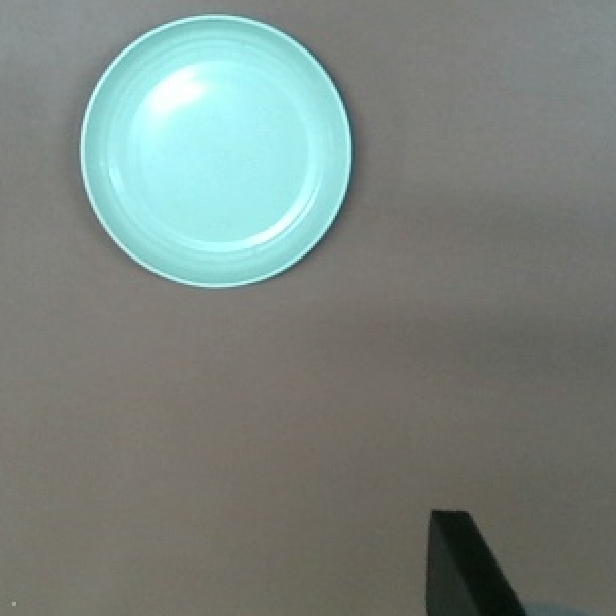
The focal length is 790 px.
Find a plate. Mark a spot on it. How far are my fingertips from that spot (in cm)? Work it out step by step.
Where the fingertips would meet: at (199, 555), depth ≈ 16.4 cm
Plate: at (217, 128), depth ≈ 58.6 cm
Ahead = object depth − fingertip depth = 58.6 − 16.4 = 42.2 cm
Right of the fingertips ≈ -1.3 cm
Down from the fingertips ≈ -16.0 cm
Straight-line distance = √(ahead² + right² + down²) = √(42.2² + (-1.3)² + (-16.0)²) = 45.2 cm
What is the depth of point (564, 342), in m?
0.617
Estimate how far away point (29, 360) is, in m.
0.632
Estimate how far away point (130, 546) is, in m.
0.662
